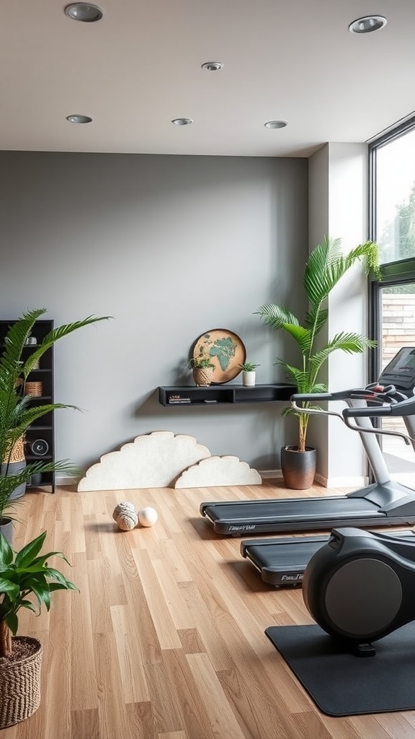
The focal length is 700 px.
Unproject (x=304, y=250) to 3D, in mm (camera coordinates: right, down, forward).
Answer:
(901, -1102, 6527)

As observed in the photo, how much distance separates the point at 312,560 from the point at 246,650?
47 centimetres

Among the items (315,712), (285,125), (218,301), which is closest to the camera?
(315,712)

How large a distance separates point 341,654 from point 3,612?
4.55ft

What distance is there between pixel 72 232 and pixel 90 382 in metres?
1.30

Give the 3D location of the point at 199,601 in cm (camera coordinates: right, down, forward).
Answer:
(-4, 118, 356)

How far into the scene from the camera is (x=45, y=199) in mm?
6023

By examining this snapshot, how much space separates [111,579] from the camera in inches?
152

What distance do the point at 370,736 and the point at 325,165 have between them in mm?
4739

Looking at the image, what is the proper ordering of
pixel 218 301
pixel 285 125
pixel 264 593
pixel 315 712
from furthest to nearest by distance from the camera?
pixel 218 301 → pixel 285 125 → pixel 264 593 → pixel 315 712

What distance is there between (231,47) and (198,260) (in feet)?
8.44

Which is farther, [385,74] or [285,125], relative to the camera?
[285,125]

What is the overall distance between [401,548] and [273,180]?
422cm

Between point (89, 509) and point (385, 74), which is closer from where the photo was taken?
point (385, 74)

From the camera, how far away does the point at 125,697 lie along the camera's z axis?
2.61 meters

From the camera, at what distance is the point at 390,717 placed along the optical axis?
8.09 ft

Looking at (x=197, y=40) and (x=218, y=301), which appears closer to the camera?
(x=197, y=40)

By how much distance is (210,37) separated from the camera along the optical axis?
147 inches

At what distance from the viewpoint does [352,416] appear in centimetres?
388

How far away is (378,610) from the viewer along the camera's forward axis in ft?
9.39

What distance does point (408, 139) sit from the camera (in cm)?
533

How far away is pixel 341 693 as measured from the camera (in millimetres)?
2605

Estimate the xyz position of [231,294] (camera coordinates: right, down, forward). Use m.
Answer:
(0.22, -0.68, 6.38)
